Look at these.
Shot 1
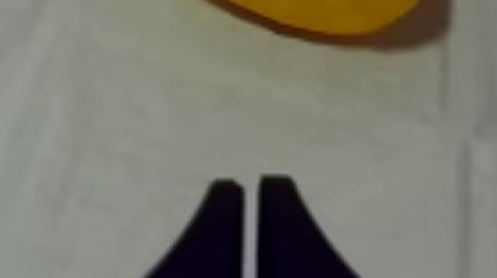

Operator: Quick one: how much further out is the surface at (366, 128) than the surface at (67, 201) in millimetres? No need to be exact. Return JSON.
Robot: {"value_mm": 57}
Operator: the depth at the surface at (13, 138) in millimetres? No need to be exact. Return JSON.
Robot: {"value_mm": 295}
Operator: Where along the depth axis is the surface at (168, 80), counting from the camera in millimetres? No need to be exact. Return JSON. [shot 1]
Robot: {"value_mm": 332}
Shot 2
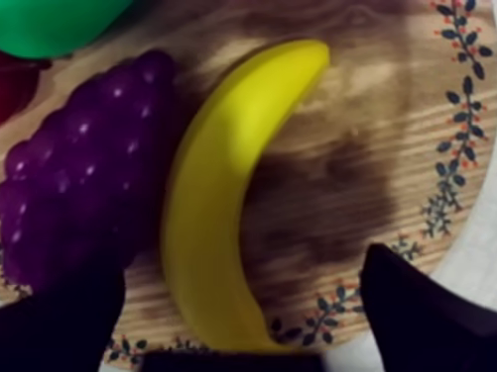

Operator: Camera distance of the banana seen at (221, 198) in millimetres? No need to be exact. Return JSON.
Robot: {"value_mm": 140}
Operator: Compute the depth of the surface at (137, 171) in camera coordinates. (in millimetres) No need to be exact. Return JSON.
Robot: {"value_mm": 136}
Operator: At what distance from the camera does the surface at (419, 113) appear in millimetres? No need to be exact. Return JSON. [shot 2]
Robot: {"value_mm": 159}
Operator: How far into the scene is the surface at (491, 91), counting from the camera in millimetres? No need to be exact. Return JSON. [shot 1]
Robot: {"value_mm": 378}
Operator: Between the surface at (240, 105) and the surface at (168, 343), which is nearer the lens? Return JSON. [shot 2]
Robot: {"value": "surface at (240, 105)"}
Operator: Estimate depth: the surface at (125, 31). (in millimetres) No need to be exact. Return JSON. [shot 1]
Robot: {"value_mm": 344}
